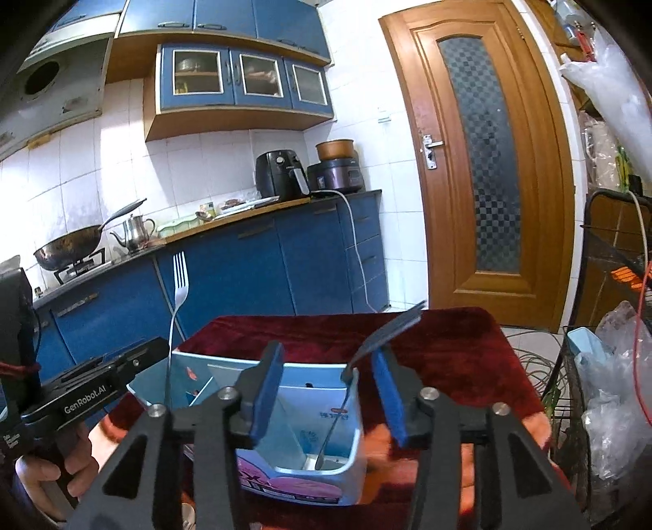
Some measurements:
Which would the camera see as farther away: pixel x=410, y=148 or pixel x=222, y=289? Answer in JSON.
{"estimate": "pixel x=410, y=148"}
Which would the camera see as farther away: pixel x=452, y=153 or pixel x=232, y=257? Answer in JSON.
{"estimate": "pixel x=452, y=153"}
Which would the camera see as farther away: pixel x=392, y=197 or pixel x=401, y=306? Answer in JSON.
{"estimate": "pixel x=401, y=306"}
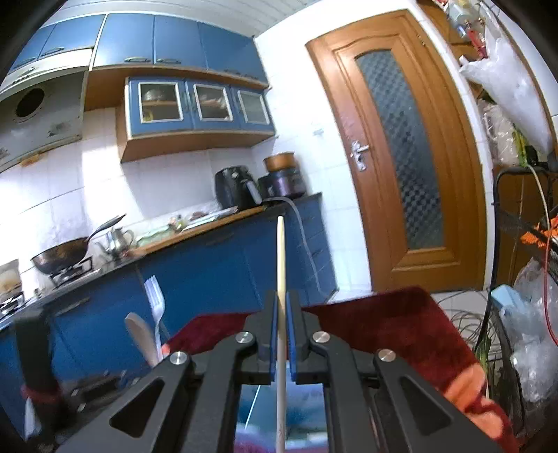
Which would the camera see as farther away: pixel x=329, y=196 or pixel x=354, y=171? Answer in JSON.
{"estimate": "pixel x=329, y=196"}
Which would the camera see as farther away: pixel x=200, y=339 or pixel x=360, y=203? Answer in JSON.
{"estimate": "pixel x=360, y=203"}
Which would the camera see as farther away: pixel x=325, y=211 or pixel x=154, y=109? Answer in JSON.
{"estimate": "pixel x=325, y=211"}
